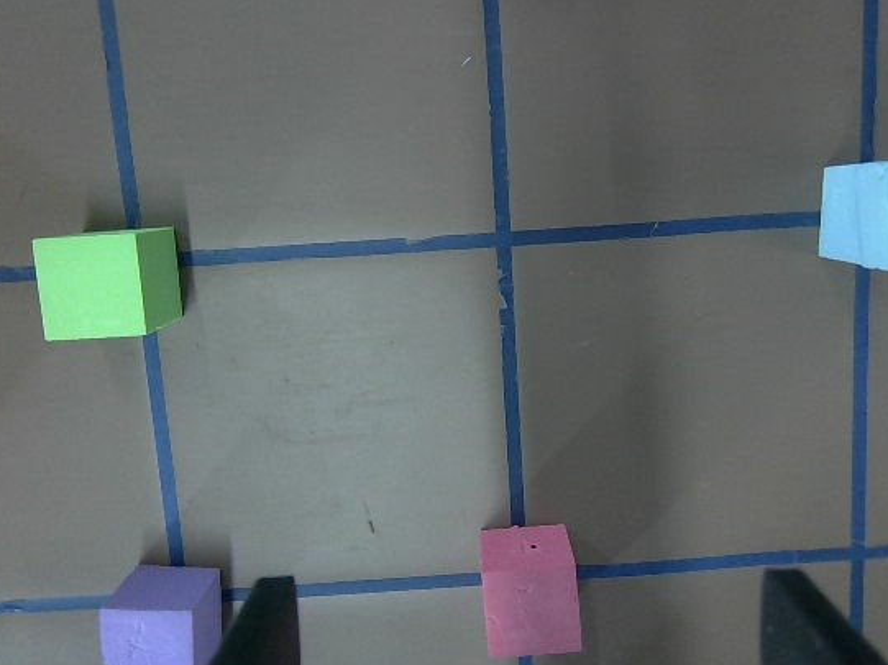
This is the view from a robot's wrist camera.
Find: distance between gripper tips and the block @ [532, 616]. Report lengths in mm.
The block @ [532, 616] is 346 mm away.
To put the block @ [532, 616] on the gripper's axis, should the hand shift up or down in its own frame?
You'd move down.
